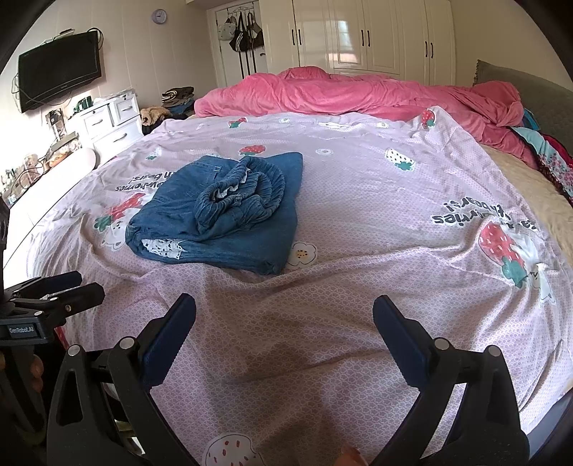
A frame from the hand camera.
1. Locate a crumpled pink blanket and estimate the distance from the camera (centimetres).
(358, 93), 65 centimeters
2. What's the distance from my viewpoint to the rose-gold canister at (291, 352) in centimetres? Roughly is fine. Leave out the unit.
Rose-gold canister not found
